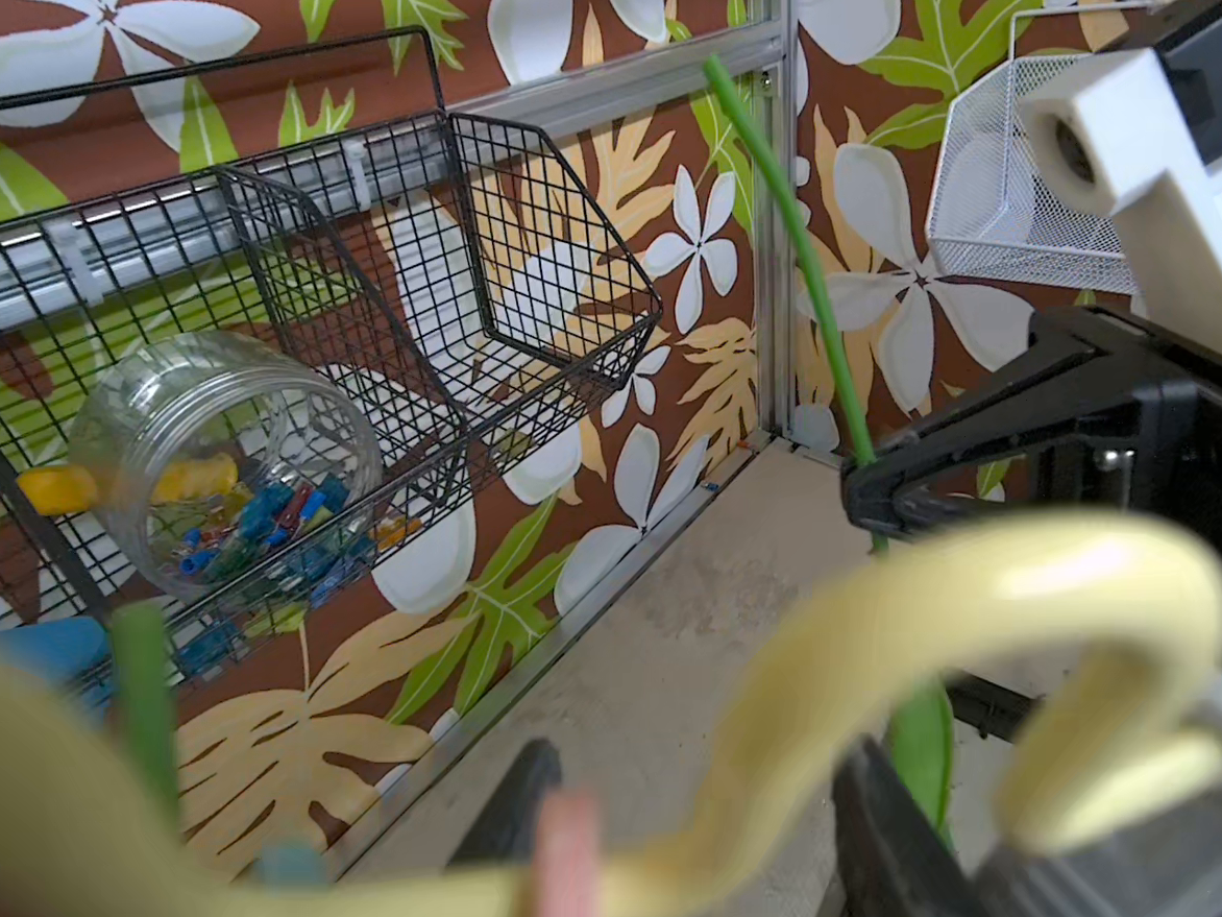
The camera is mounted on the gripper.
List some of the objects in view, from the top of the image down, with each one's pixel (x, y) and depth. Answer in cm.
clear plastic jar: [204, 454], 29.4 cm
blue candy: [257, 520], 27.7 cm

